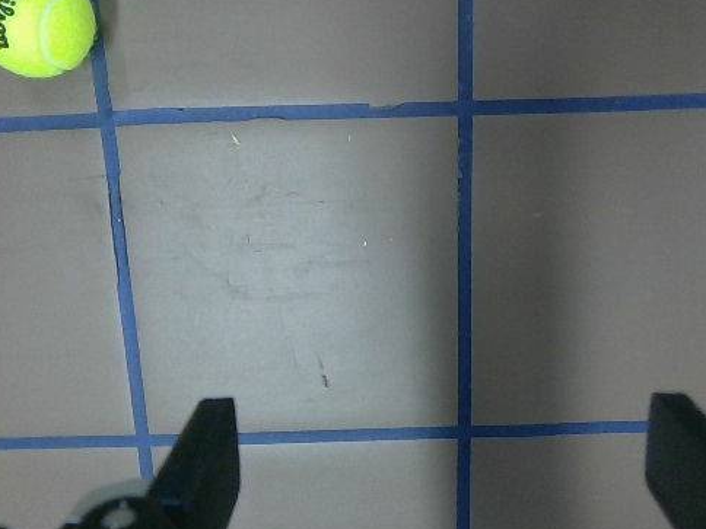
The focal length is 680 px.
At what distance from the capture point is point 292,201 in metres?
0.471

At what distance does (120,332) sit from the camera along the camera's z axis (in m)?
0.502

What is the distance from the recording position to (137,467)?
530 millimetres

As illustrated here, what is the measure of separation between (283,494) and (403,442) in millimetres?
101

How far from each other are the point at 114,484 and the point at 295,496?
0.443 ft

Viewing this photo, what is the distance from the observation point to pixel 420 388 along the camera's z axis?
50.4cm

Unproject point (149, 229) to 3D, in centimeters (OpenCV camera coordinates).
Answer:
(-14.0, -2.4, 48.1)

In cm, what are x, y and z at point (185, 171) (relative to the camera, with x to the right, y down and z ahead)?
(-11.3, -6.4, 46.9)

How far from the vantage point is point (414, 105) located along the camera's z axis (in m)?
0.451

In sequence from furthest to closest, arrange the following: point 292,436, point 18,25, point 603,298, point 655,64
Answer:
point 292,436 > point 603,298 > point 655,64 > point 18,25

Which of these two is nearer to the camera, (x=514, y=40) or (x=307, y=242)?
(x=514, y=40)

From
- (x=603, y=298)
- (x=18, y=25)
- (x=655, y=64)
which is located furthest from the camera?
(x=603, y=298)

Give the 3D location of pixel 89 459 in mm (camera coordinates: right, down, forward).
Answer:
(-198, 147, 530)

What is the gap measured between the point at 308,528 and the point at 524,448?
0.178m

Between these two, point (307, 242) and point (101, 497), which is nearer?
point (307, 242)

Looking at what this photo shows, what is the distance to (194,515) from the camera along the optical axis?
11.8 centimetres

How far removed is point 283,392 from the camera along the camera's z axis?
0.509 metres

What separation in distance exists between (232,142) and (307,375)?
0.175 metres

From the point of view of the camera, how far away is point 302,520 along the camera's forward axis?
1.763 feet

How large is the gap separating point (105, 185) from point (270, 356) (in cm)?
16.5

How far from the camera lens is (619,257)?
1.546 ft

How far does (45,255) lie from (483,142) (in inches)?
12.33

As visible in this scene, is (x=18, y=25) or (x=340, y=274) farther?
(x=340, y=274)
